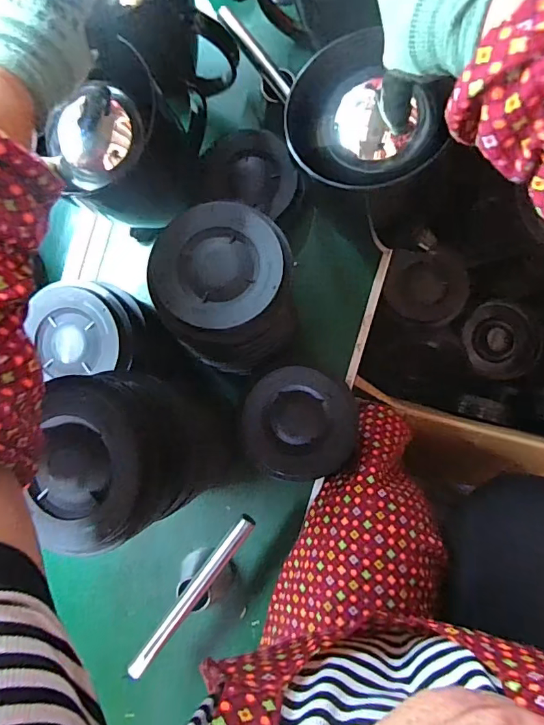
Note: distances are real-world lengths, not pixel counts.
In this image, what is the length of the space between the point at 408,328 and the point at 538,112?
41.4 cm

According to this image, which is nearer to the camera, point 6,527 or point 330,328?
point 6,527

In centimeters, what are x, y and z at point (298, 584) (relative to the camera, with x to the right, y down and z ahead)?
(2.7, 22.6, 47.5)

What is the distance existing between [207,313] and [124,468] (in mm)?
140

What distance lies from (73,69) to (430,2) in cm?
23.0

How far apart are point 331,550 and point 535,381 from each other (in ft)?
1.398

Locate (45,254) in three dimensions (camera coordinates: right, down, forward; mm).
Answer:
(-279, -133, 576)

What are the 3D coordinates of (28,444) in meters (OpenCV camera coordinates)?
(-0.142, 0.048, 0.274)

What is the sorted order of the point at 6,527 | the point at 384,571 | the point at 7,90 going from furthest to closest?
the point at 384,571
the point at 7,90
the point at 6,527

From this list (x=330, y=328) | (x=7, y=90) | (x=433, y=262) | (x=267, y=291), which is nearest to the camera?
(x=7, y=90)

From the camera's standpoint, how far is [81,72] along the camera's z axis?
32.8cm

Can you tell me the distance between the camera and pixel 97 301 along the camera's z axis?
0.435 metres

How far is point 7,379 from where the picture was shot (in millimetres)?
252

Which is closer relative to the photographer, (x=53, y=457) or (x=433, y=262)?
(x=53, y=457)

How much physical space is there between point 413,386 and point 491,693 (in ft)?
1.334

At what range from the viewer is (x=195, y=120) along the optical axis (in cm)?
51.3

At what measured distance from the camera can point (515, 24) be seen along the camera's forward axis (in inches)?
8.65

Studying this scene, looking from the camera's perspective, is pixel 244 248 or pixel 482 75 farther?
pixel 244 248

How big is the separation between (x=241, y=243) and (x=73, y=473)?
22.2 centimetres

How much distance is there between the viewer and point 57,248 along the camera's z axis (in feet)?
1.878

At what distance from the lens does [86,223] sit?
0.564 metres

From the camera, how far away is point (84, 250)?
1.874ft

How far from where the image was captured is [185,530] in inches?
21.60
